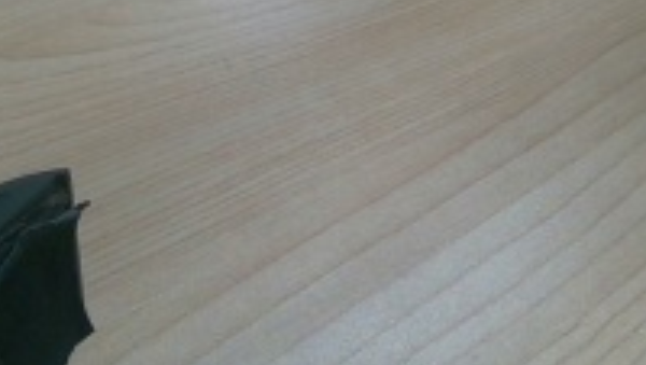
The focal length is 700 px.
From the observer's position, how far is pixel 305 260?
0.180 m

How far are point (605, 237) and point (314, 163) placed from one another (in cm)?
8.2

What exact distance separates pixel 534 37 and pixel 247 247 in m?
0.126

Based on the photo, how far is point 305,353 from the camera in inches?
6.55

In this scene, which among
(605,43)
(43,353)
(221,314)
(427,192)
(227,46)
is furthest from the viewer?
(605,43)

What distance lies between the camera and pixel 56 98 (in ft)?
0.660

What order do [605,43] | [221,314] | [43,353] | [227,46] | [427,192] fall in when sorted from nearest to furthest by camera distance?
[43,353] < [221,314] < [427,192] < [227,46] < [605,43]

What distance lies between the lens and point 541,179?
8.01 inches

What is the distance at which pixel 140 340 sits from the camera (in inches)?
6.43

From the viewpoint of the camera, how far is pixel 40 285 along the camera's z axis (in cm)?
8.2

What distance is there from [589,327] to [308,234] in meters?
0.074

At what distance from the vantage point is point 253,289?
0.174 m

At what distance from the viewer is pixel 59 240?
0.277 feet

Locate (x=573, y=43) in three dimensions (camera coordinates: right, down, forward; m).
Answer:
(0.085, -0.047, 0.239)

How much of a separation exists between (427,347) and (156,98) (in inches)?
4.11

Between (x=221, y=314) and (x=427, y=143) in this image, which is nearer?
(x=221, y=314)

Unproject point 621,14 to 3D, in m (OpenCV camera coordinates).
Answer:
(0.106, -0.060, 0.251)

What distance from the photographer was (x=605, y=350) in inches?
6.89

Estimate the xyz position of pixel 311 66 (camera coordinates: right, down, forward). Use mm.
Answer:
(-4, -37, 220)

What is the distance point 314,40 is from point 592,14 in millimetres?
101

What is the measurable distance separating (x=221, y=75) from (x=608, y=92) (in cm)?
12.4

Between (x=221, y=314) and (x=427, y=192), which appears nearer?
(x=221, y=314)
